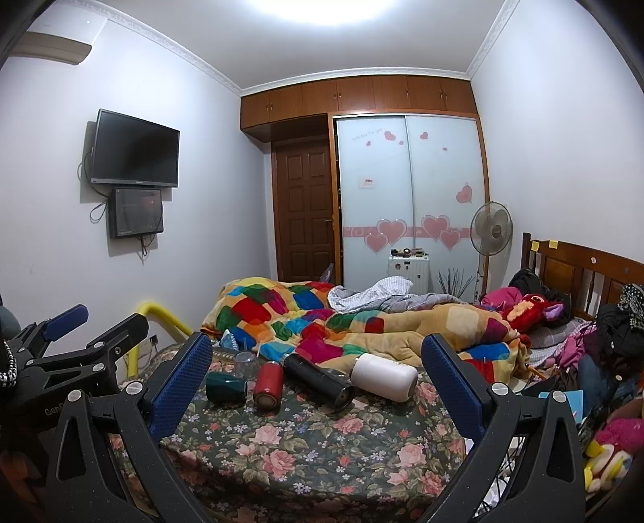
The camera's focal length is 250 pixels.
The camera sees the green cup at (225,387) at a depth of 48 cm.
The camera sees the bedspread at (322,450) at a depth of 36 cm.
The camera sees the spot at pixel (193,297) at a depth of 182 cm.
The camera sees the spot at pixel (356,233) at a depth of 237 cm.
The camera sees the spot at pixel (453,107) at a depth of 183 cm.
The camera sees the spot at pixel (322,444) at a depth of 37 cm.
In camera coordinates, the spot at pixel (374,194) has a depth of 226 cm.
